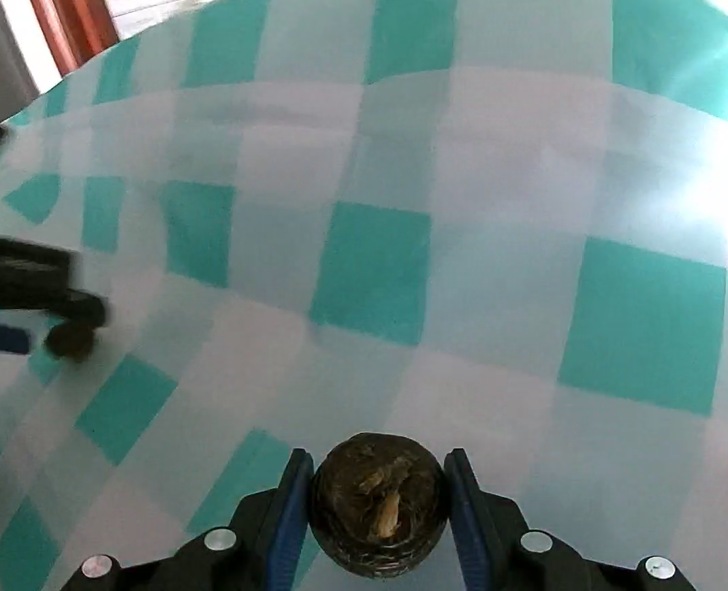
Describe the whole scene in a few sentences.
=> A black gripper at the bottom of the view holds a round, dark brown object with a lighter tan bit on its face. Behind it is a checked cloth in teal, pale grey and white, with bright glare on the right. At the left edge, a blurry dark device appears beside a small brown object.
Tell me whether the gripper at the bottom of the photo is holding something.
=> Yes, the gripper is holding something between its fingers.
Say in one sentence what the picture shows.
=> A robot gripper holds a round dark brown object in front of a checked cloth, with another blurry dark device at the left edge.
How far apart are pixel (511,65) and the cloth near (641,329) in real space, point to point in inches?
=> 4
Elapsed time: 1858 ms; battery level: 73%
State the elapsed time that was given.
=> The elapsed time is 1858 ms.
